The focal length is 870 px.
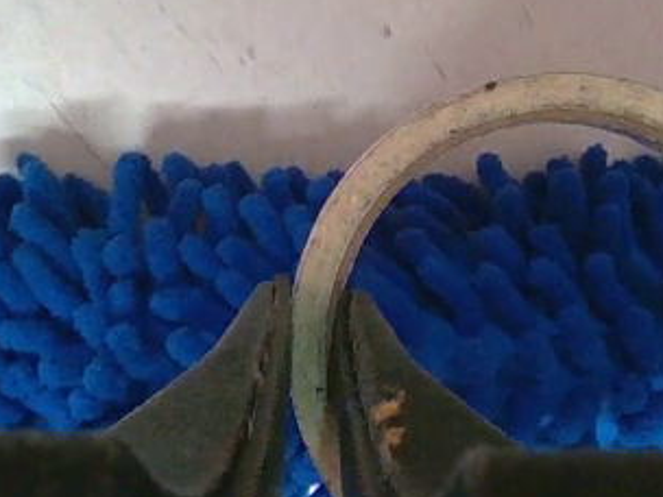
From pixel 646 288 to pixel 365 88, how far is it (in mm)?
84

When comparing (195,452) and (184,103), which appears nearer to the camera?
(195,452)

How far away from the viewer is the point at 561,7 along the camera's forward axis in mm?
213

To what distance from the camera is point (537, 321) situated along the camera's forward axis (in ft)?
0.554

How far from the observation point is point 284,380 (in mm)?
125

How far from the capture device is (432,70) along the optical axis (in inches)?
8.42

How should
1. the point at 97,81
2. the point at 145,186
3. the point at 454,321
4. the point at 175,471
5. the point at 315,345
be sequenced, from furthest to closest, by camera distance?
the point at 97,81
the point at 145,186
the point at 454,321
the point at 315,345
the point at 175,471

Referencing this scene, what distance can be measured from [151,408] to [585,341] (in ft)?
0.330

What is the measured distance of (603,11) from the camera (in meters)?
0.213

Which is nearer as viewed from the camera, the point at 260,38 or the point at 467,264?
the point at 467,264

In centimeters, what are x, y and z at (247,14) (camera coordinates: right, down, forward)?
(-2.1, -5.8, 20.9)

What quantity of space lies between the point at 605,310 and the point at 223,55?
0.354 feet

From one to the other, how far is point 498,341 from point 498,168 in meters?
0.045

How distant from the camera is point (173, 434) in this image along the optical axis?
84 millimetres

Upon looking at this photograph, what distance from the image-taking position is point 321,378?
13.8 cm

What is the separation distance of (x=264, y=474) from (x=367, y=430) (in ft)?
0.061

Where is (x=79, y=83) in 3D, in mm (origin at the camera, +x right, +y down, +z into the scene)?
(-62, -41, 210)

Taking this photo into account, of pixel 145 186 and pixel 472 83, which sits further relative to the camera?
pixel 472 83

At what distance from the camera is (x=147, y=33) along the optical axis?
20.9 centimetres

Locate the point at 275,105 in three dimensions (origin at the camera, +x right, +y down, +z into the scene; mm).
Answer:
(-14, -36, 213)

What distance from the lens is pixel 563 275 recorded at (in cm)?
17.1

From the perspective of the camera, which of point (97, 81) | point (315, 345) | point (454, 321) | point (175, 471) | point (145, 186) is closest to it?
point (175, 471)

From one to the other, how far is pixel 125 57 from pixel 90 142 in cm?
2.3
